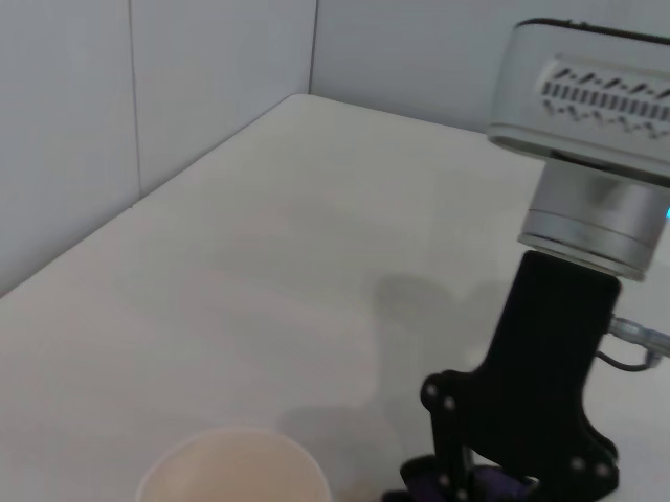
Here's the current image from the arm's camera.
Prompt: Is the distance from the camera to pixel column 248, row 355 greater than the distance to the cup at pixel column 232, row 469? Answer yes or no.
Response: yes

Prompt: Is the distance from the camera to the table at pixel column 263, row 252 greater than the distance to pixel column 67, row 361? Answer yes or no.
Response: yes

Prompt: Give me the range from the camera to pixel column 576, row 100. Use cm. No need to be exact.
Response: About 23 cm from the camera.

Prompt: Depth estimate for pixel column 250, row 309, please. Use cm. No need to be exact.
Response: Roughly 47 cm.

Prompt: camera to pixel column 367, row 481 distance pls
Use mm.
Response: 355 mm, roughly.

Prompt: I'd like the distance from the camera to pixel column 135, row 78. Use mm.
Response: It's about 528 mm away.

